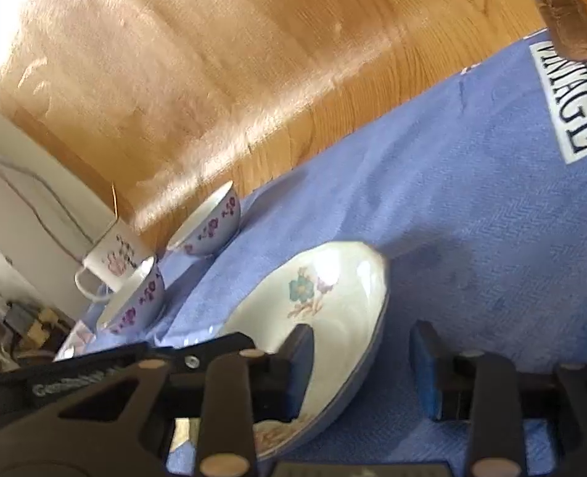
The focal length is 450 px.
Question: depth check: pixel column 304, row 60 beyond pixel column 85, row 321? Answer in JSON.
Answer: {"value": false}

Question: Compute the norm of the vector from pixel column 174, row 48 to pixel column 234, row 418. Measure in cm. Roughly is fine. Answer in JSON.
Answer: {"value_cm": 53}

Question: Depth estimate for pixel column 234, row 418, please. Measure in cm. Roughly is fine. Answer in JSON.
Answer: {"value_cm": 7}

